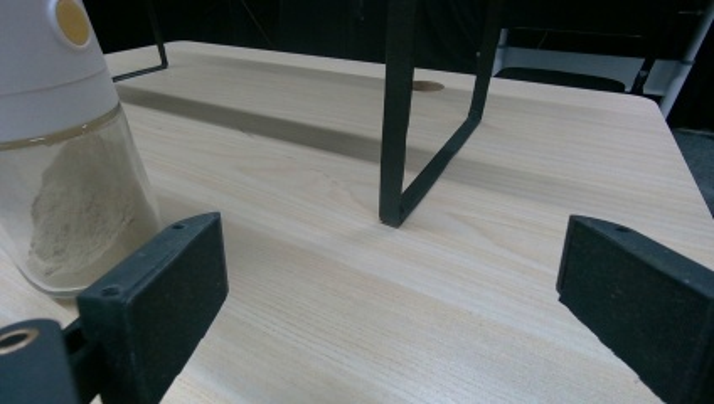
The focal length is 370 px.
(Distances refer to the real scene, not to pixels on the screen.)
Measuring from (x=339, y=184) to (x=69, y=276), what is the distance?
101 millimetres

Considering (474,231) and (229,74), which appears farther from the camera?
(229,74)

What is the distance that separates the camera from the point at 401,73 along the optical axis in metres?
0.106

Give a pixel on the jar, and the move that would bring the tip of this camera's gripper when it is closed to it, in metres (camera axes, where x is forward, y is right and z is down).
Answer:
(68,169), offset (-0.027, -0.077, -0.014)

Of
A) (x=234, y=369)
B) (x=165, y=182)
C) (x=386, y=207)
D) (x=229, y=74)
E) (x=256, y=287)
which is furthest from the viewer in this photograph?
(x=229, y=74)

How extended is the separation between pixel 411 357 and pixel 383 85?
258 millimetres

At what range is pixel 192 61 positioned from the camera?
1.293 ft

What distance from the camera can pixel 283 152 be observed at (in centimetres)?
19.4

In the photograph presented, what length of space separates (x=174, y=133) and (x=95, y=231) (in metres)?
0.138

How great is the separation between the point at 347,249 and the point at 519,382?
0.064m

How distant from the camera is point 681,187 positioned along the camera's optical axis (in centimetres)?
16.4

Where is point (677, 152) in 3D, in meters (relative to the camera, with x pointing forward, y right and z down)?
(0.194, 0.172, -0.026)

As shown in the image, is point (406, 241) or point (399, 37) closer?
point (399, 37)

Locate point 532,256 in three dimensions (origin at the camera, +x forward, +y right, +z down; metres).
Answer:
(0.124, 0.060, 0.019)

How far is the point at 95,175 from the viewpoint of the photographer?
0.297 feet

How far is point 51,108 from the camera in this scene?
0.256 feet

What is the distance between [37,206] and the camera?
8.6cm

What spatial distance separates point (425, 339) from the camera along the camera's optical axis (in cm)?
9.6
